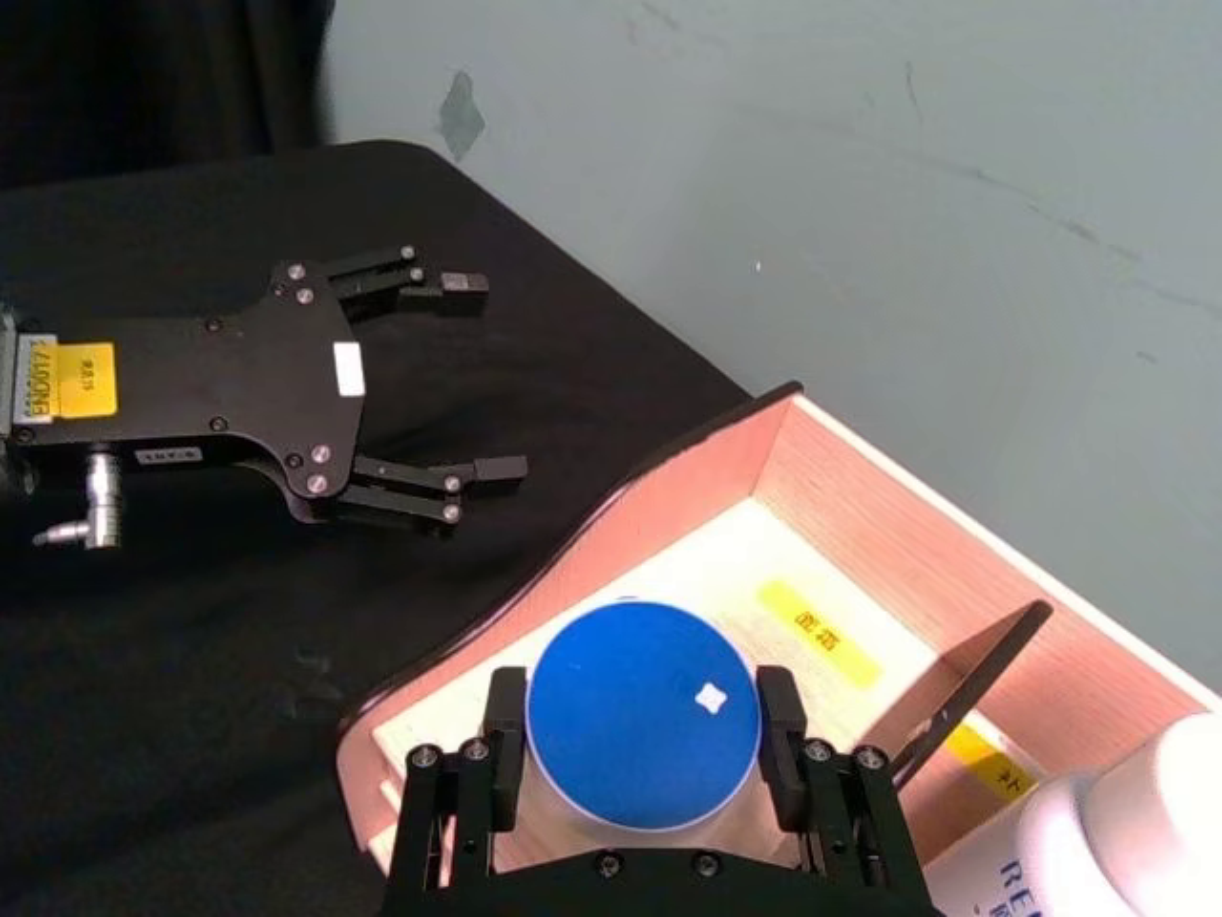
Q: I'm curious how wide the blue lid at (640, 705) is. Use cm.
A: The blue lid at (640, 705): about 5 cm.
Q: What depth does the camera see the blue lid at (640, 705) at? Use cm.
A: The depth is 16 cm.
